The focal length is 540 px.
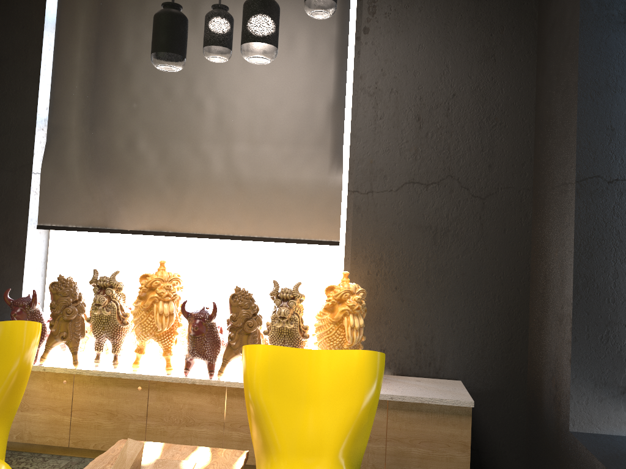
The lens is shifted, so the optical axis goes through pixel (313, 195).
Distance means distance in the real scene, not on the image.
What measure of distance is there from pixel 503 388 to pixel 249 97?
8.26 ft

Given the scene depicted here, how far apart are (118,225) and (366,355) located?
2.23 m

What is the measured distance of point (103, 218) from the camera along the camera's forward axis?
152 inches

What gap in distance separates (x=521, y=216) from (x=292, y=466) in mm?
2039

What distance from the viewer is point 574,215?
105 inches

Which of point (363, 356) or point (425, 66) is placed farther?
point (425, 66)

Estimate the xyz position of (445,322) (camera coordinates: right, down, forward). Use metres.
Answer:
(0.83, 0.79, 3.36)

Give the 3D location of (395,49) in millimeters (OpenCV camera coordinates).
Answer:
(536, -943, 3498)

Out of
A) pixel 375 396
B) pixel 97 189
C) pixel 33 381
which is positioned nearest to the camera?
pixel 375 396

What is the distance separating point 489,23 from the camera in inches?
136

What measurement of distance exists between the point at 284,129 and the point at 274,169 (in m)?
0.29

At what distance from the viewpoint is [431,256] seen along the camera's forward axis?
3.39 metres

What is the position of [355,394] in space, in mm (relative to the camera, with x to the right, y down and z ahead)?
(182, 856, 2319)

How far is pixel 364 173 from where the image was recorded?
3.47m

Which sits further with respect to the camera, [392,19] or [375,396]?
[392,19]

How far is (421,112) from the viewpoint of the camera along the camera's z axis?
11.3 feet

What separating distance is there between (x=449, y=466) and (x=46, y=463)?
224 centimetres

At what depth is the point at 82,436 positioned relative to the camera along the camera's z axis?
3.13 meters

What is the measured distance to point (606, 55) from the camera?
2.71 meters

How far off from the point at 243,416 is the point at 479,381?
1.45 m

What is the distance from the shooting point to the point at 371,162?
3.47 metres

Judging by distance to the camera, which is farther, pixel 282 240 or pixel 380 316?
pixel 282 240

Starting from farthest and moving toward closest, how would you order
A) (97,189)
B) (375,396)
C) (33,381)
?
(97,189) → (33,381) → (375,396)
